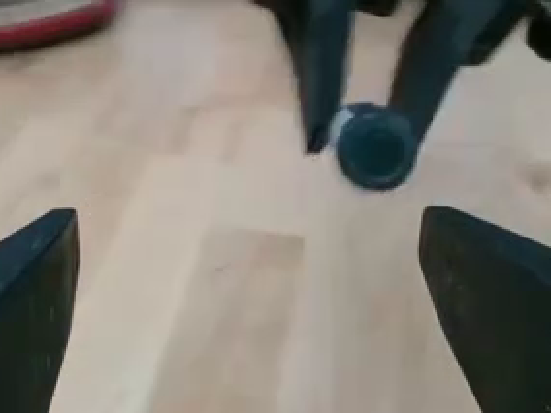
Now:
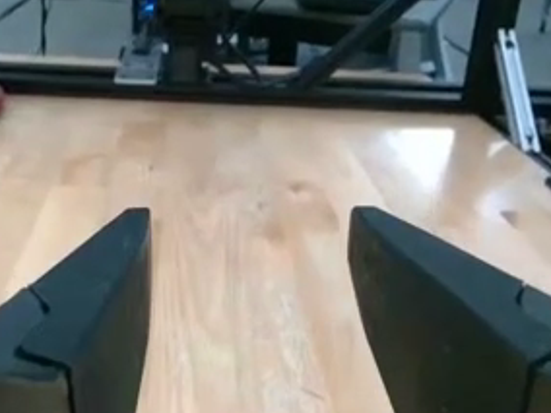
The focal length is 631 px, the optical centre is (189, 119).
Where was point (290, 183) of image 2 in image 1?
[529, 169]
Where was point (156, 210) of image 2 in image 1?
[299, 219]
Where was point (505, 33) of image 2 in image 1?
out of view
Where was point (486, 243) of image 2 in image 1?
out of view
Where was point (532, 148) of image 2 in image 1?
out of view
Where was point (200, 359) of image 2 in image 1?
out of view
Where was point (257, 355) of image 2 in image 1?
out of view
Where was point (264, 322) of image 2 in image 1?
out of view
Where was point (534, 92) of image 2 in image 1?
out of view
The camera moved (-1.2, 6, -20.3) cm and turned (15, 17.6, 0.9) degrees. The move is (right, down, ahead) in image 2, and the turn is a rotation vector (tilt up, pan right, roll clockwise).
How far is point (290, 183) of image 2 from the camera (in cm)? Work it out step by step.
In image 1: (529, 169)
Lens distortion: small
Without the rotation = (529, 169) rotated by (-15, -17.6, -0.9) degrees = (320, 325)
Parallax in y = 325 - 183 = 142 px
Pixels from centre = 325 - 119 = 206 px
Depth = (focal length * move down - pixels from centre * move ahead) / parallax = (631 * 6 - 206 * (-20.3)) / 142 = (3786 - (-4181.8)) / 142 = 7967.8 / 142 = 56.1 cm
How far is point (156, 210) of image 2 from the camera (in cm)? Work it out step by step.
In image 1: (299, 219)
Lens distortion: small
Without the rotation = (299, 219) rotated by (-15, -17.6, -0.9) degrees = (106, 400)
Parallax in y = 400 - 210 = 190 px
Pixels from centre = 400 - 119 = 281 px
Depth = (focal length * move down - pixels from centre * move ahead) / parallax = (631 * 6 - 281 * (-20.3)) / 190 = (3786 - (-5704.3)) / 190 = 9490.3 / 190 = 49.9 cm
